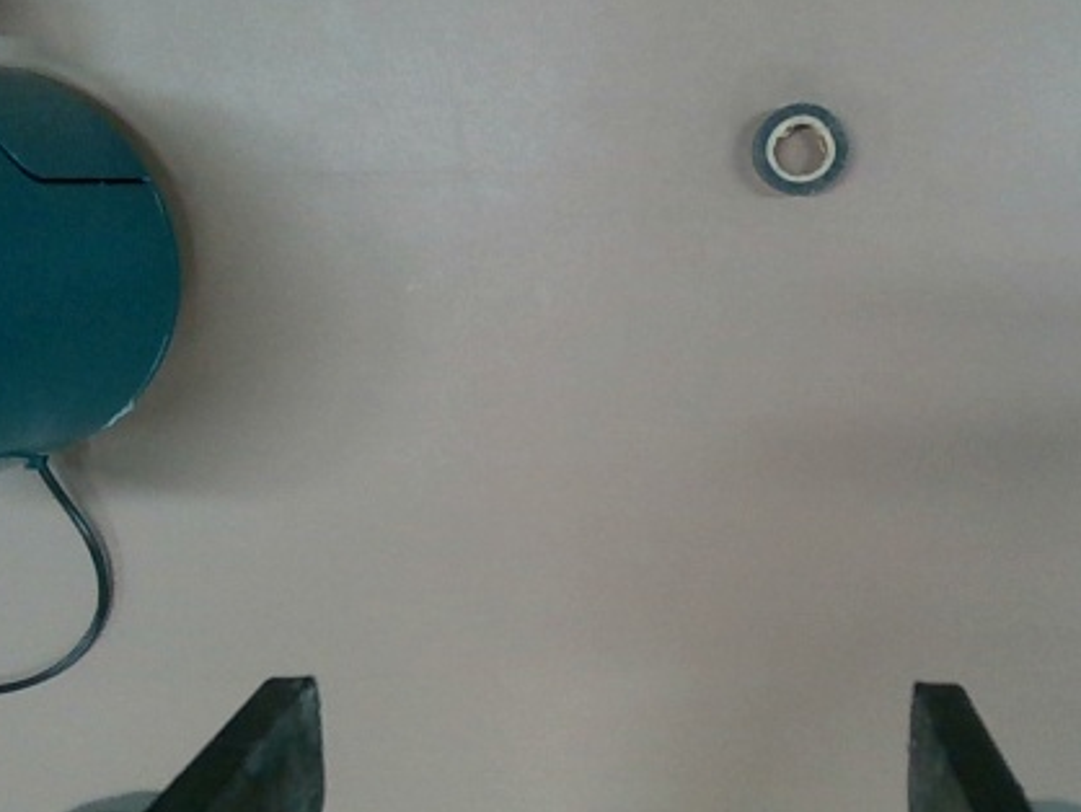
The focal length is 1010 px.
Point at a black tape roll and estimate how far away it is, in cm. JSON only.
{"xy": [810, 177], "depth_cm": 58.9}
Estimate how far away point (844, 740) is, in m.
0.66
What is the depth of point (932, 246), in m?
0.60
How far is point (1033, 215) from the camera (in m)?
0.60
